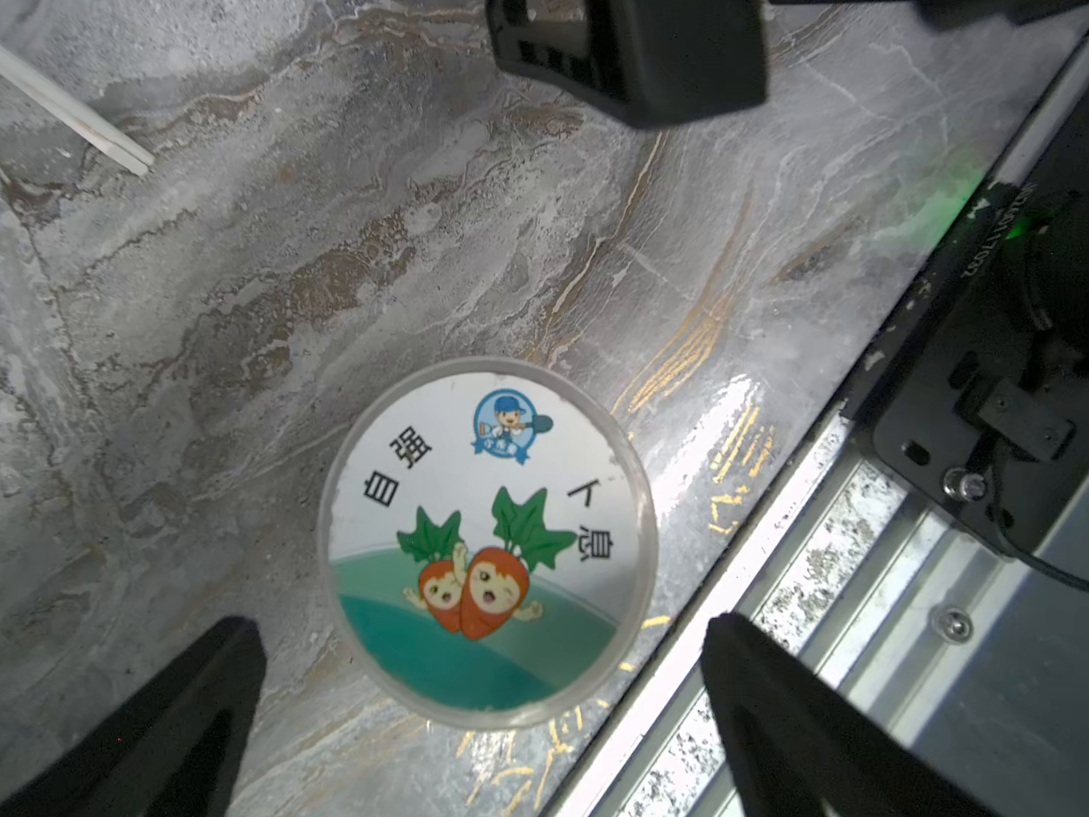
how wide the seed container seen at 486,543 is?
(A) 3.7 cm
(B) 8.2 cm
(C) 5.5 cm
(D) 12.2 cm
(B) 8.2 cm
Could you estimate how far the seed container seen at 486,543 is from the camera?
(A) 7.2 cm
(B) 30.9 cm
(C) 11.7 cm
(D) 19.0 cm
(C) 11.7 cm
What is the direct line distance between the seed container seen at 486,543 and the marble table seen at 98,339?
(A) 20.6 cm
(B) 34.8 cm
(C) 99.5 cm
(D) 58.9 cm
(A) 20.6 cm
